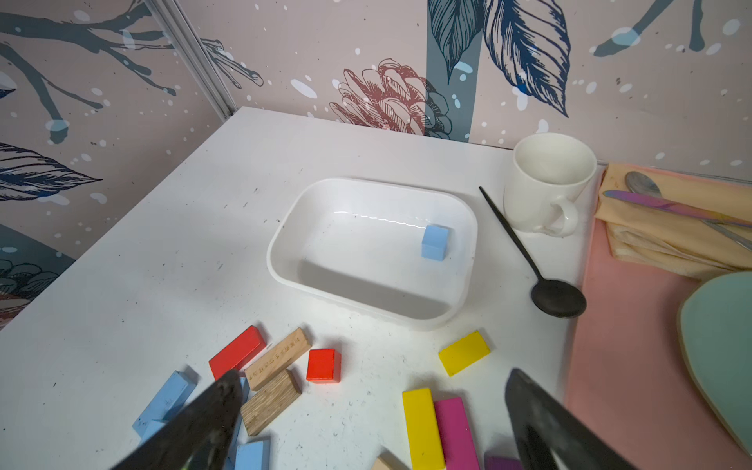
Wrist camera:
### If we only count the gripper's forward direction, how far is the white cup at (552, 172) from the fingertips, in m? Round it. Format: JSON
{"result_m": 0.27}

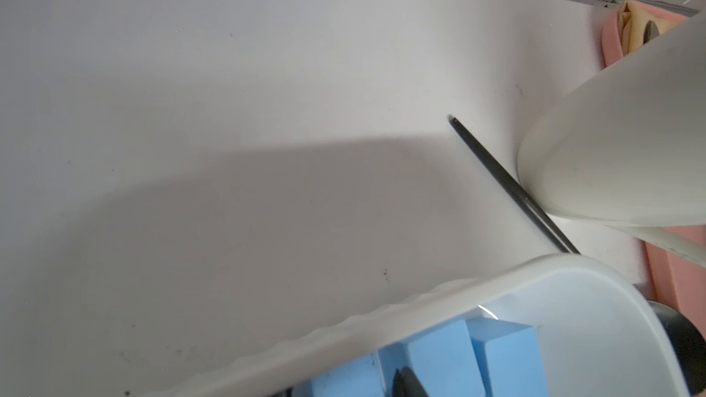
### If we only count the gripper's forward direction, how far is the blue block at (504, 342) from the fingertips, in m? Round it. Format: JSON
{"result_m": 0.03}

